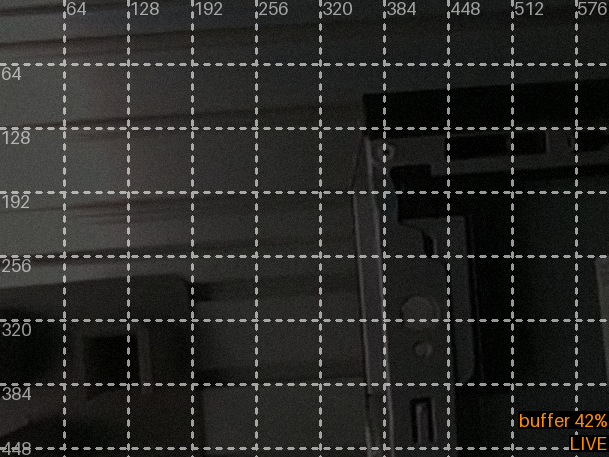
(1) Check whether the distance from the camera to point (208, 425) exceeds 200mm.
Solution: Yes.
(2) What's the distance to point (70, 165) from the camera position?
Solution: About 383mm.
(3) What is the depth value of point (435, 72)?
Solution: About 378mm.
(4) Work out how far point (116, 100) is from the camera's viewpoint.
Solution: About 384mm.
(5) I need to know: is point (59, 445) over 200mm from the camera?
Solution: Yes.
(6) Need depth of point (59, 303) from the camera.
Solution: About 376mm.
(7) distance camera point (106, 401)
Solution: About 372mm.
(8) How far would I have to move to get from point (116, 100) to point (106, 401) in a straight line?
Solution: About 139mm.
